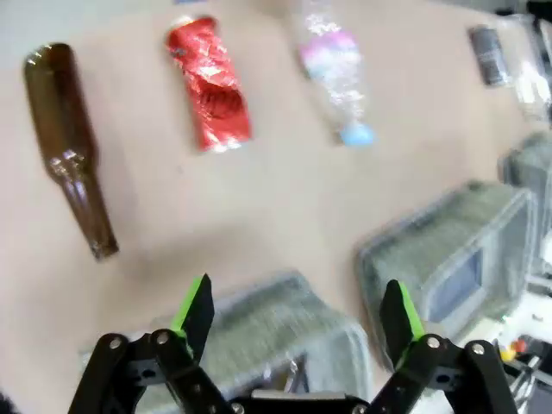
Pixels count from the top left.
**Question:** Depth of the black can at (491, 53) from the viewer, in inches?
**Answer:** 15.8 in

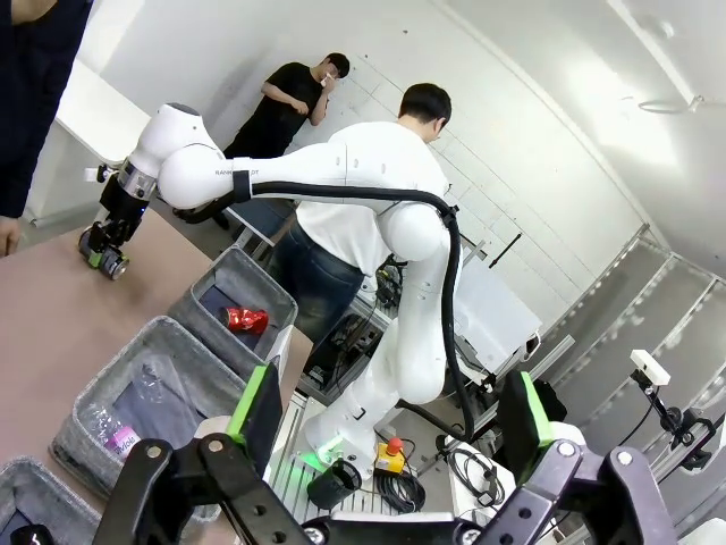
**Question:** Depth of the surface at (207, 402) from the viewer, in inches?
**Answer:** 25.5 in

